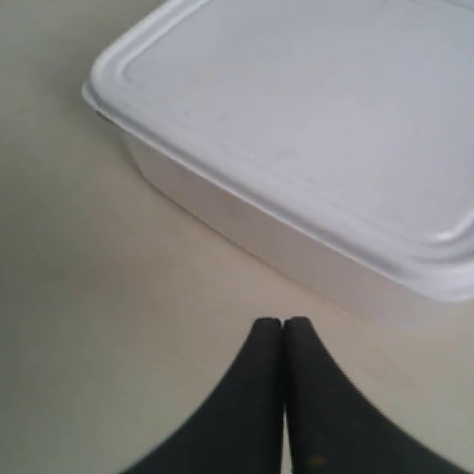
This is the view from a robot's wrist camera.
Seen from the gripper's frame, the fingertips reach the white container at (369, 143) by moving 3 centimetres to the right, 4 centimetres up and 8 centimetres forward.
